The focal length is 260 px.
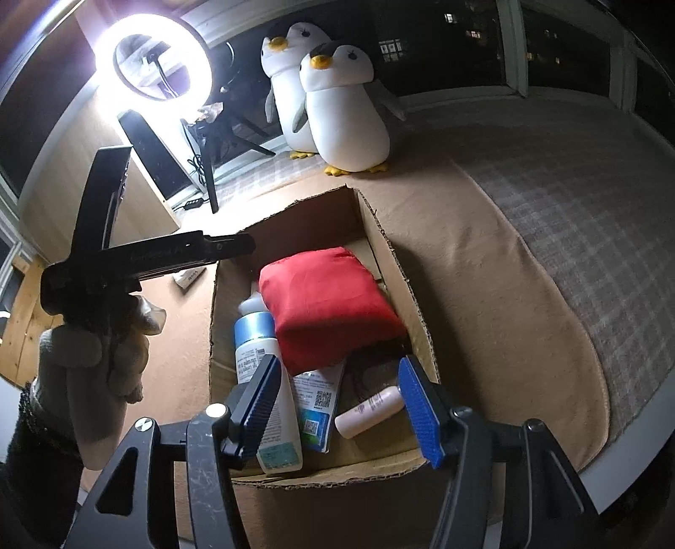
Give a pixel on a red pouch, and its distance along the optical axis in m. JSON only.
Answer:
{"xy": [325, 304], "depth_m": 0.200}

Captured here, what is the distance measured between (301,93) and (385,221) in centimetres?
27.3

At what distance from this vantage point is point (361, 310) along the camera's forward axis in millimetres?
198

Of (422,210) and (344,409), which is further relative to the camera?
(422,210)

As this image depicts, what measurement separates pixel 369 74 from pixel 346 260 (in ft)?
0.83

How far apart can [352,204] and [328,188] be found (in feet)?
0.40

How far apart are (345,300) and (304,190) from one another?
0.27m

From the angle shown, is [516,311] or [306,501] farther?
[516,311]

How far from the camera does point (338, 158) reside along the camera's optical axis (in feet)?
1.14

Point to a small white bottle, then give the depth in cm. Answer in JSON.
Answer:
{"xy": [251, 301], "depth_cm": 26.9}

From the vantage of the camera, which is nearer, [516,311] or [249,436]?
[249,436]

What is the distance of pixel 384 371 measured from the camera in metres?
0.21

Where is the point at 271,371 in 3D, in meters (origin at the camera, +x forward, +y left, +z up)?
(0.105, 0.028, -0.033)

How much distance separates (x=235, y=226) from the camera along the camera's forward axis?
15.99 inches

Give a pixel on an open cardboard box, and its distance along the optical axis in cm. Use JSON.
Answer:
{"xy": [387, 249], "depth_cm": 20.6}

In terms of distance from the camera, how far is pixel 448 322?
0.725 ft

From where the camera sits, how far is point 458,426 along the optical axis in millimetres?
69

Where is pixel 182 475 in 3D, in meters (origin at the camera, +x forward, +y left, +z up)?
(0.209, 0.185, -0.215)

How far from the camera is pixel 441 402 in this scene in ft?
0.26

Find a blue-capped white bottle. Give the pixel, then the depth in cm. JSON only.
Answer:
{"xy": [285, 429], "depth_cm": 17.6}

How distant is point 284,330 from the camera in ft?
0.62

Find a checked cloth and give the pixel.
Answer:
[570,203]

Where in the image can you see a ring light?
(153, 63)
